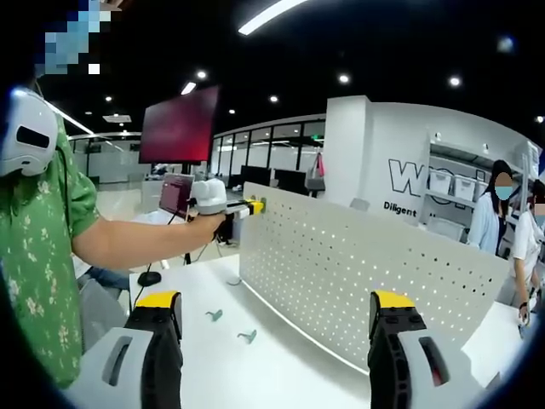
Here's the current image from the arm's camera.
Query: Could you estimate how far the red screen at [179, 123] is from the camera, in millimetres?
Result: 681 mm
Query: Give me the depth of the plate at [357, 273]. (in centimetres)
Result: 30.7 cm
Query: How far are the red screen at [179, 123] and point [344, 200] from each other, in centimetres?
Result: 237.7 cm
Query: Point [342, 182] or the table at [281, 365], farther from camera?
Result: Point [342, 182]
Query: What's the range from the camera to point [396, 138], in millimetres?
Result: 2044 mm
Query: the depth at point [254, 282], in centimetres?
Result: 58.4 cm
